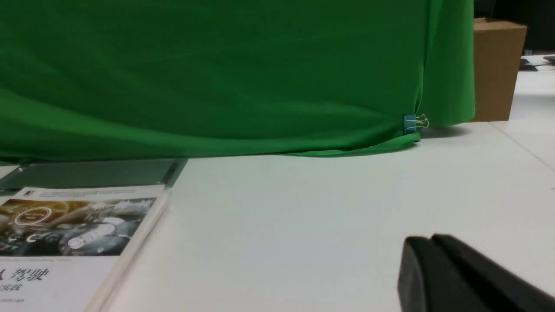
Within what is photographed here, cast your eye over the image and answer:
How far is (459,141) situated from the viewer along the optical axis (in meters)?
0.611

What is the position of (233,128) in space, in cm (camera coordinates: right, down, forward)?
(-8.3, -5.5, 62.7)

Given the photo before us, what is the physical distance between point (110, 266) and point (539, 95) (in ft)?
2.668

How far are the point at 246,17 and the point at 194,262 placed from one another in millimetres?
338

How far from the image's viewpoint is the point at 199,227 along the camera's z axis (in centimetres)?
44.8

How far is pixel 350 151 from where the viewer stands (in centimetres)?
60.0

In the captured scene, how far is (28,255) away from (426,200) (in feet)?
1.396

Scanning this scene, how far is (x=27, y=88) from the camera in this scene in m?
0.616

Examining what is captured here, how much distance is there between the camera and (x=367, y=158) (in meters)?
0.581

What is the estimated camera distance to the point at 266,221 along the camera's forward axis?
450 mm

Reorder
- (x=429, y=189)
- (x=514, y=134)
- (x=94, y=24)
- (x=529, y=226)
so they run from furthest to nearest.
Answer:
1. (x=514, y=134)
2. (x=94, y=24)
3. (x=429, y=189)
4. (x=529, y=226)

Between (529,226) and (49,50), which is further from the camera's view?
(49,50)

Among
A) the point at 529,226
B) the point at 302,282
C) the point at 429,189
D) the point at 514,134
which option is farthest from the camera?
the point at 514,134

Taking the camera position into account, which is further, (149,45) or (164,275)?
(149,45)

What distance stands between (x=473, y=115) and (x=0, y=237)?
0.643 metres

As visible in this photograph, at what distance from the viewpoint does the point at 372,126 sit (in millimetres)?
610

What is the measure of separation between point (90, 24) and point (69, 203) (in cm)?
26.3

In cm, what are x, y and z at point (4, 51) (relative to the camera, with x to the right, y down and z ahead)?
(-42.2, -16.7, 58.9)

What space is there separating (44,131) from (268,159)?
35.7 cm

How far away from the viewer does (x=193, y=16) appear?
0.548 metres

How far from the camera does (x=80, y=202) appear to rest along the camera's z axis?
46.8 centimetres

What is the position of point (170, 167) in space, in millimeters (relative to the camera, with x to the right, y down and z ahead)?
(-180, 6, 613)

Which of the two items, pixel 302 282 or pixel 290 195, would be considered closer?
pixel 302 282
